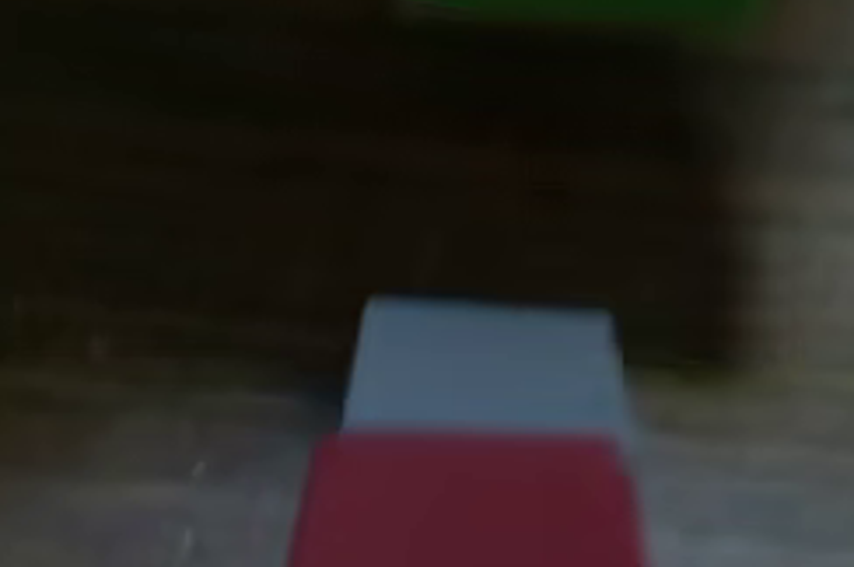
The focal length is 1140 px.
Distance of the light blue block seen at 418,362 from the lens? The camera sees the light blue block seen at 418,362 at a depth of 10.9 centimetres.
